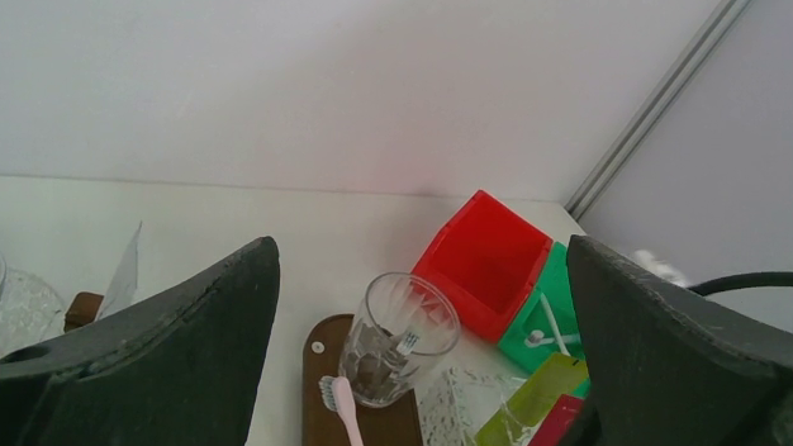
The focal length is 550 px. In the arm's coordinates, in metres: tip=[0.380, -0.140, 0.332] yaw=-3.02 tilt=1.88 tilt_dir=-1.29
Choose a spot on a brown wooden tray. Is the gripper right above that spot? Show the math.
Brown wooden tray: at (388, 425)
Where the gripper would land: below the picture
Error right in the picture ≈ 0.104 m
Error up in the picture ≈ 0.165 m
Picture right, in the arm's axes = (cos(yaw), sin(yaw)) = (cos(-3.02), sin(-3.02)) = (-0.993, -0.121)
Picture up, in the arm's axes = (-sin(yaw), cos(yaw)) = (0.121, -0.993)
Move = error right × picture right + error up × picture up = 0.104 × (-0.993, -0.121) + 0.165 × (0.121, -0.993) = (-0.083, -0.176) m
Target = tip + move = (0.380, -0.140) + (-0.083, -0.176) = (0.297, -0.316) m
Distance to move = √((-0.083)² + (-0.176)²) = 0.195 m
Lined up (within 0.02 m)? 0.195 ≥ 0.02, so no
